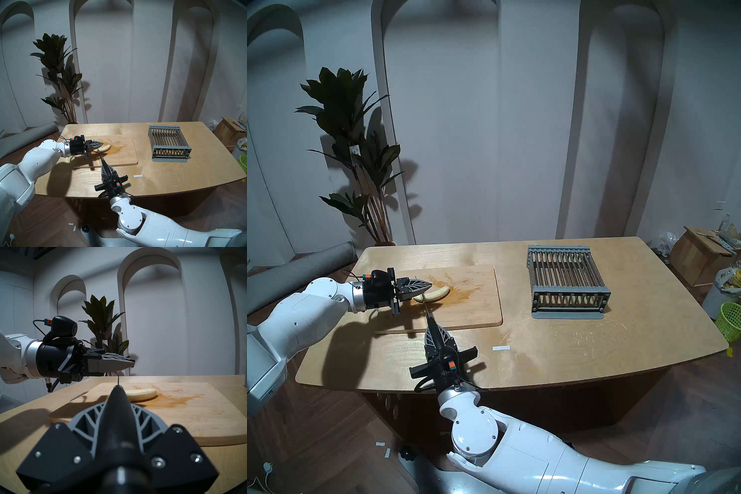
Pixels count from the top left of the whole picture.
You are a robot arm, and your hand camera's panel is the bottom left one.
<question>In terms of distance from the camera, by what margin does the surface at x=137, y=304 exceed the light-wood cutting board at x=201, y=419? Round it.</question>
<answer>1.4m</answer>
<question>In terms of distance from the camera, by what margin does the surface at x=56, y=308 exceed the surface at x=191, y=283? Round it.</question>
<answer>0.8m</answer>
<question>In terms of distance from the camera, by what margin does the surface at x=194, y=265 exceed the pale peeled banana at x=140, y=394? Round it.</question>
<answer>0.9m</answer>
